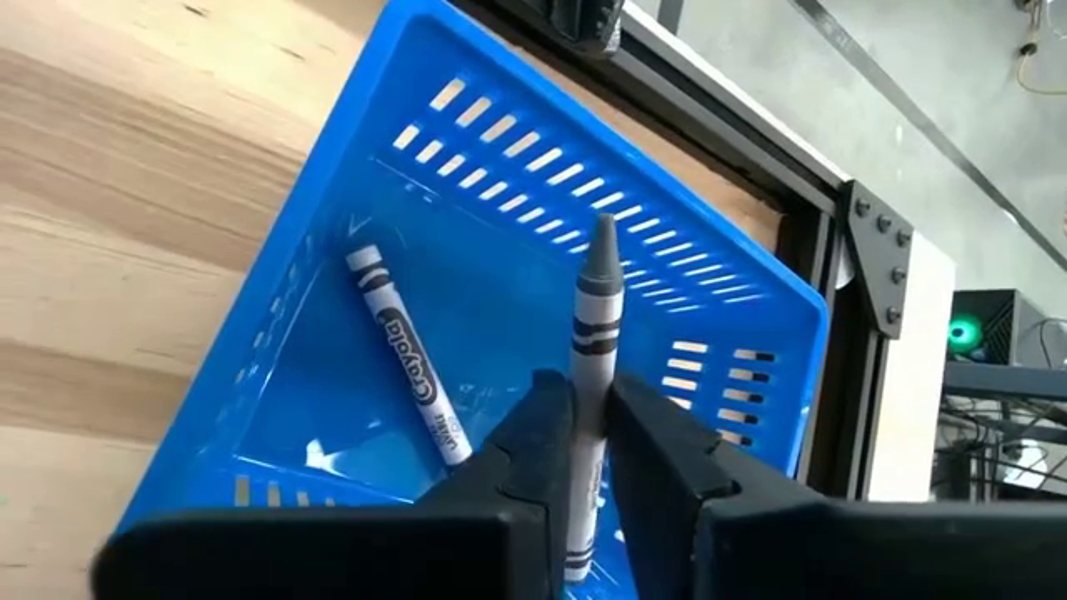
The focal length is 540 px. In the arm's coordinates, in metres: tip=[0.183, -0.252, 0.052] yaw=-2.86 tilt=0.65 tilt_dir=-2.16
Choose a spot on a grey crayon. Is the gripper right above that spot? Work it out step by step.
Grey crayon: at (594, 317)
Where the gripper would land: (472, 366)
Offset right in the picture ~ -0.010 m (measured parallel to the ground, though from here the point appears right of the landing spot)
Offset up in the picture ~ 0.014 m
Picture right, in the arm's axes = (cos(yaw), sin(yaw)) = (cos(-2.86), sin(-2.86)) = (-0.961, -0.278)
Picture up, in the arm's axes = (-sin(yaw), cos(yaw)) = (0.278, -0.961)
Move = offset right * picture right + offset up * picture up = -0.010 * (-0.961, -0.278) + 0.014 * (0.278, -0.961) = (0.014, -0.011) m
Target = tip + move = (0.183, -0.252) + (0.014, -0.011) = (0.197, -0.263) m
Distance to move = sqrt(0.014**2 + (-0.011)**2) = 0.018 m
Lined up (within 0.02 m)? 0.018 < 0.02, so yes
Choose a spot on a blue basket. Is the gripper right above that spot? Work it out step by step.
Blue basket: at (701, 300)
Where the gripper would land: (472, 366)
Offset right in the picture ~ 0.075 m
Offset up in the picture ~ 0.022 m
Picture right, in the arm's axes = (cos(yaw), sin(yaw)) = (cos(-2.86), sin(-2.86)) = (-0.961, -0.278)
Picture up, in the arm's axes = (-sin(yaw), cos(yaw)) = (0.278, -0.961)
Move = offset right * picture right + offset up * picture up = 0.075 * (-0.961, -0.278) + 0.022 * (0.278, -0.961) = (-0.066, -0.042) m
Target = tip + move = (0.183, -0.252) + (-0.066, -0.042) = (0.117, -0.294) m
Distance to move = sqrt((-0.066)**2 + (-0.042)**2) = 0.078 m
Lined up (within 0.02 m)? 0.078 >= 0.02, so no
